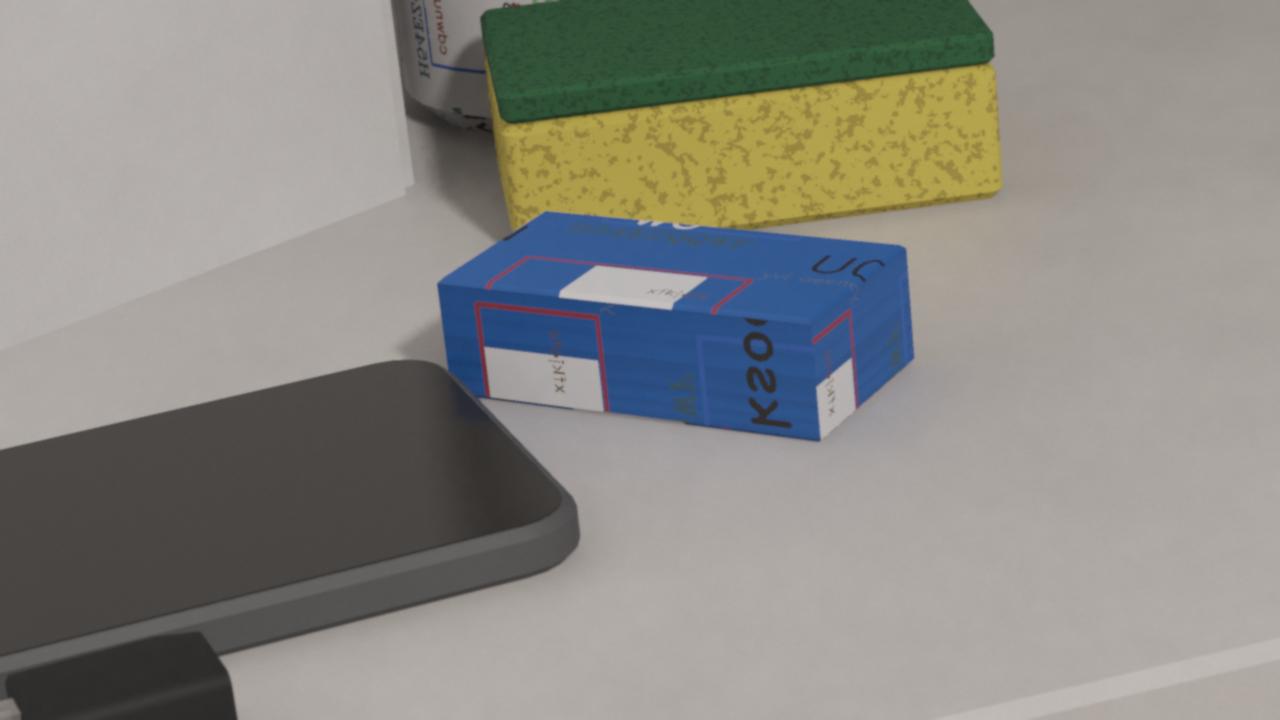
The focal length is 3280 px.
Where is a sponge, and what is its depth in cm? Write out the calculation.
Pixel: (741, 108)
Endpoints: (492, 116), (997, 112)
Size in pixels = √((997 − 492)² + (116 − 112)²) = 505 px
True size ≈ 9.1 cm
Depth = focal length × true size ÷ size in pixels = 3280 × 9.1 ÷ 505 = 59.1 cm
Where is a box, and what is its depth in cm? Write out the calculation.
Pixel: (680, 323)
Endpoints: (439, 303), (913, 348)
Size in pixels = √((913 − 439)² + (348 − 303)²) = 476 px
True size ≈ 7.7 cm
Depth = focal length × true size ÷ size in pixels = 3280 × 7.7 ÷ 476 = 53.1 cm
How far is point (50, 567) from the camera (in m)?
0.471
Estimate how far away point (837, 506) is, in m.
0.484
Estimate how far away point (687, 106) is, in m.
0.588
